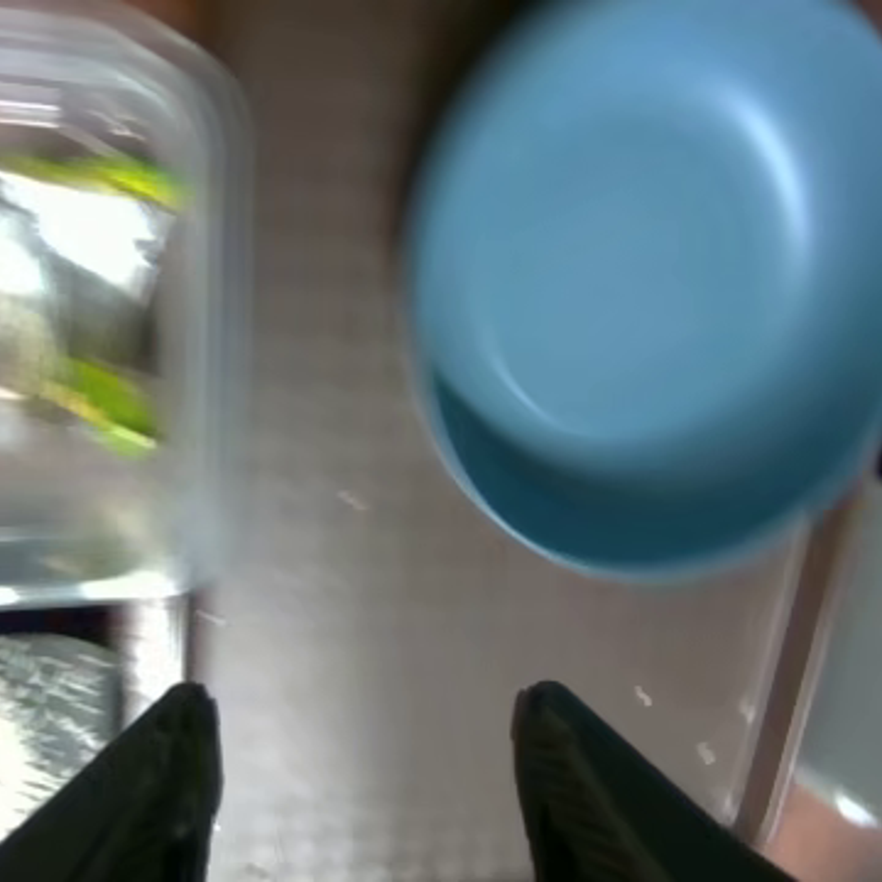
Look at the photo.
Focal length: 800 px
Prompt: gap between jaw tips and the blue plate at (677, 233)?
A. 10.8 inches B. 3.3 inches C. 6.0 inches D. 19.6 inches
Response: A

